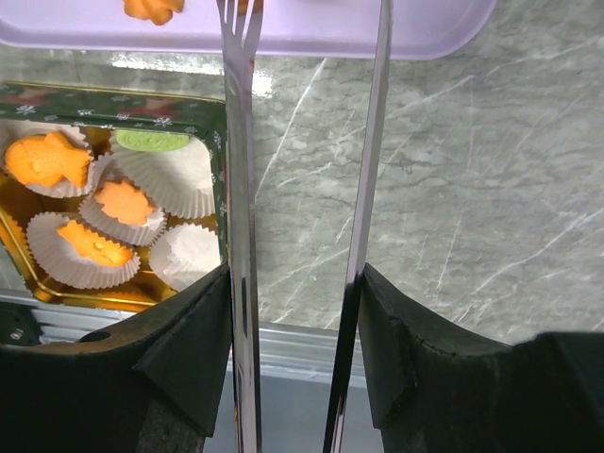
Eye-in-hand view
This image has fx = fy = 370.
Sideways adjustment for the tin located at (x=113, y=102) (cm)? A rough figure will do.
12 centimeters left
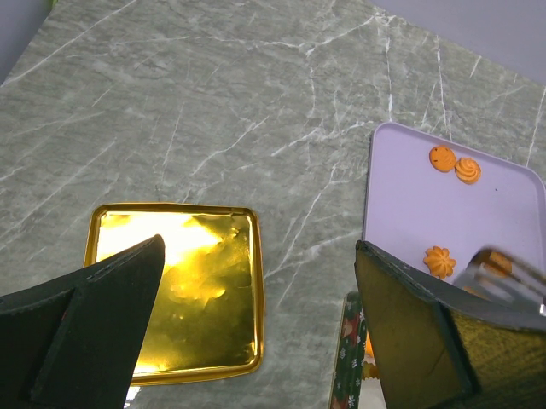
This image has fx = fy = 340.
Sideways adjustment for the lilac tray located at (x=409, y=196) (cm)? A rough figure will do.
19 centimeters right
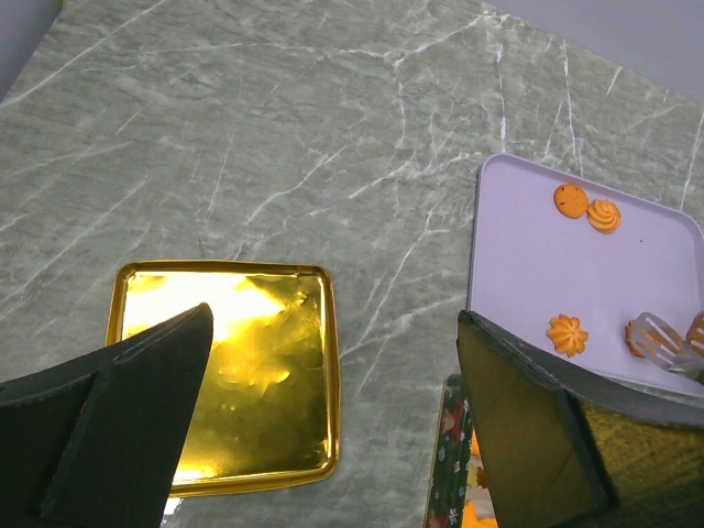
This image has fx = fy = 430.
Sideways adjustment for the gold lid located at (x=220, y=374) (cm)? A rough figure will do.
10 centimeters left
